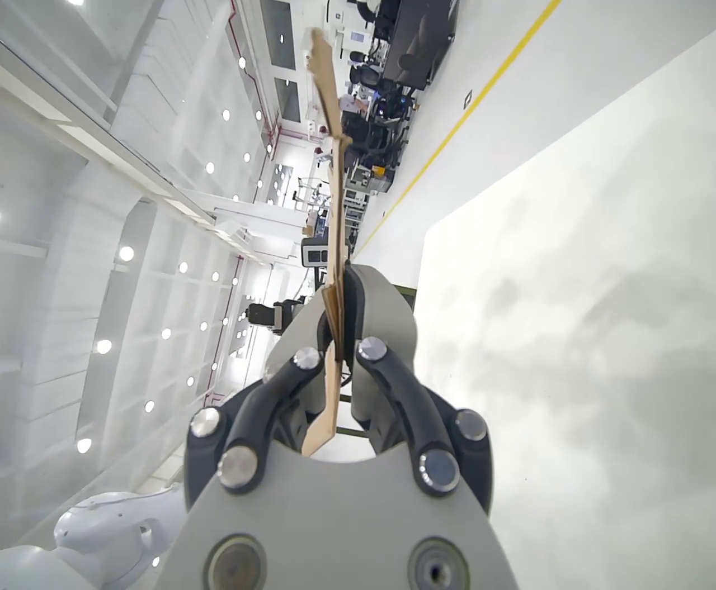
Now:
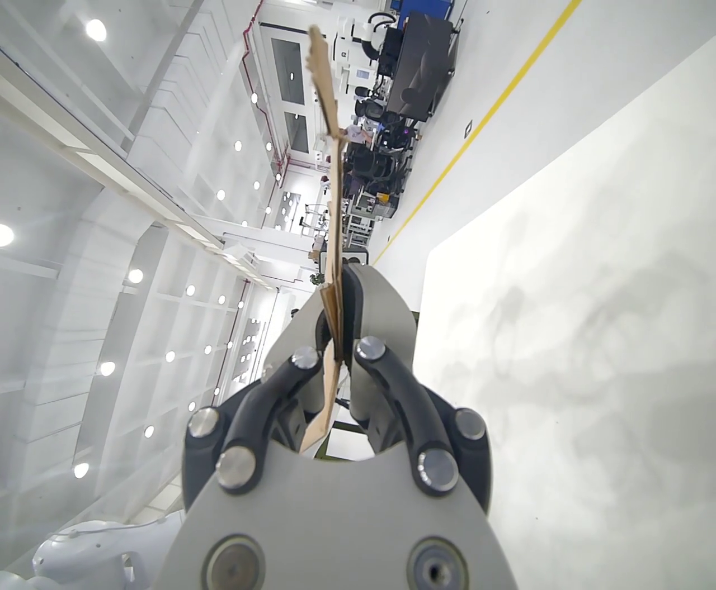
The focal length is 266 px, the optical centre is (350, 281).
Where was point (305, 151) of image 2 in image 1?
[297, 120]
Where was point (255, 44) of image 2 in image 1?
[242, 4]
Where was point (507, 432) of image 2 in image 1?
[498, 409]
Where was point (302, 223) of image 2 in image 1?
[295, 198]
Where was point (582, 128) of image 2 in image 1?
[584, 105]
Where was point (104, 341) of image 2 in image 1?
[99, 320]
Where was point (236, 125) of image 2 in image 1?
[223, 93]
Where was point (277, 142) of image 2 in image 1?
[267, 110]
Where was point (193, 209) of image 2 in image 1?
[182, 183]
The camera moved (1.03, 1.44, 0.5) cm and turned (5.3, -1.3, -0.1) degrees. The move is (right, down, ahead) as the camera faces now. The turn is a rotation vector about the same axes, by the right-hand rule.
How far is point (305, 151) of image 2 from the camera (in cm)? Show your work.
Match in image 1: (297, 120)
Lens distortion: small
Without the rotation = (297, 120) rotated by (-5.3, 1.3, 0.1) degrees = (306, 152)
Parallax in x = 306 − 305 = 1 px, too small to triangulate
Depth ≈ 715.6 cm
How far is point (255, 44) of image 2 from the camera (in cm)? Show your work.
Match in image 1: (242, 4)
Lens distortion: too large to triangulate
Depth ≈ 522.9 cm
